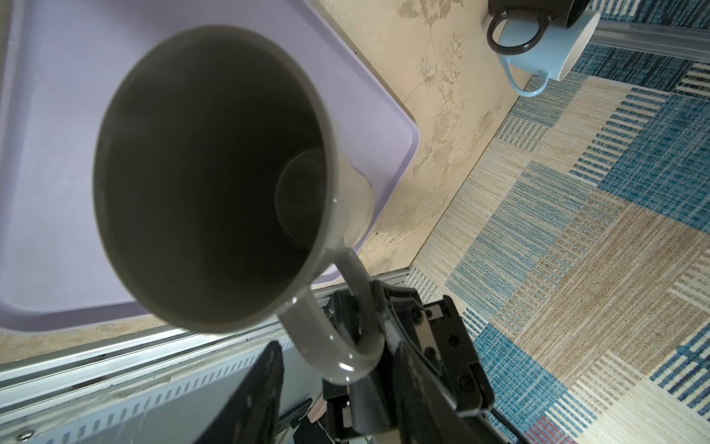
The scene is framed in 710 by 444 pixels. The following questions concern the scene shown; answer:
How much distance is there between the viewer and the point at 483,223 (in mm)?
712

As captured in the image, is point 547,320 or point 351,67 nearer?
point 351,67

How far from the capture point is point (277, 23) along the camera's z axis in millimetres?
179

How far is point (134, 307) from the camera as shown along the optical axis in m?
0.213

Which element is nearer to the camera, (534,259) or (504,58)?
(504,58)

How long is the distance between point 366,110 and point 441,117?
0.640 ft

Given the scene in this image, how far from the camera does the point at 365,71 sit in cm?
24.6

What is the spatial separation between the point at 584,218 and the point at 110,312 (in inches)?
33.58

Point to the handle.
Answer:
(345, 357)

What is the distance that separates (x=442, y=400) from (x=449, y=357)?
107mm

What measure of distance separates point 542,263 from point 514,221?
0.116m

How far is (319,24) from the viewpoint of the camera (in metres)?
0.199

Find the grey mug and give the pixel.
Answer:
(210, 172)

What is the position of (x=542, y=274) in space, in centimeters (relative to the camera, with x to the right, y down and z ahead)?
(50.2, 13.9, 62.3)

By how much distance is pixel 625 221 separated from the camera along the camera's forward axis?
21.44 inches

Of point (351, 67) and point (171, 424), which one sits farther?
point (171, 424)

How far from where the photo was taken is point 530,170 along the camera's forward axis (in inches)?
25.95

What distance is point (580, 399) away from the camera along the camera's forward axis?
22.13 inches

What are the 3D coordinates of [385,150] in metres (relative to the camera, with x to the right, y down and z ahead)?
(0.059, -0.086, 0.347)
